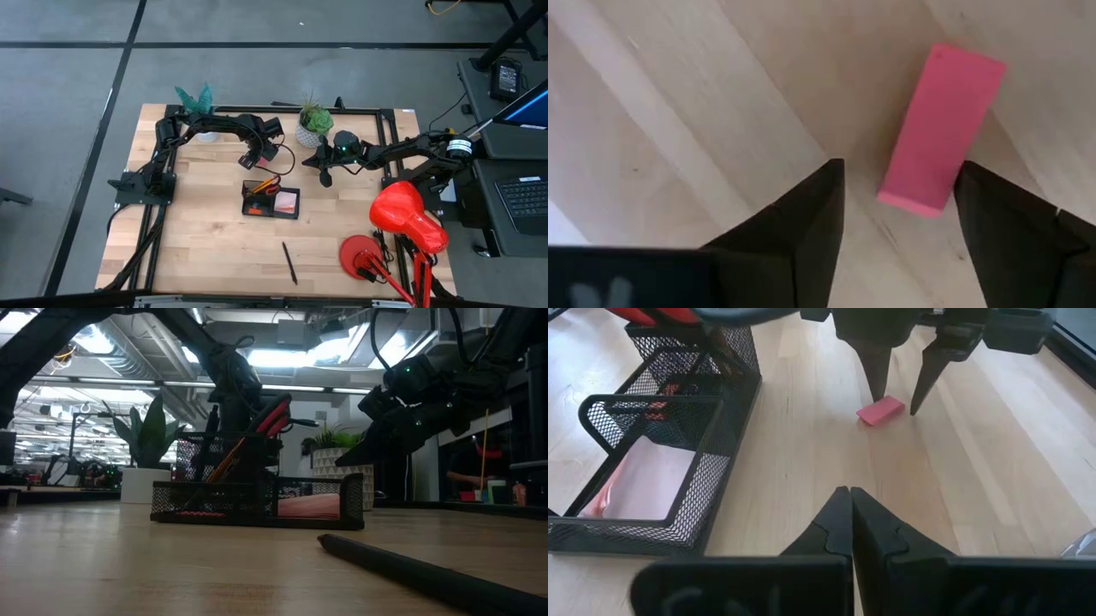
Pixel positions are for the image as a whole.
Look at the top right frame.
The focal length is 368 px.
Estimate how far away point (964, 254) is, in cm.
11.1
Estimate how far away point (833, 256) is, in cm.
8.9
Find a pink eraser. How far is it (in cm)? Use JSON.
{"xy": [942, 129], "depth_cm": 9.4}
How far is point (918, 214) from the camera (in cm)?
10.9
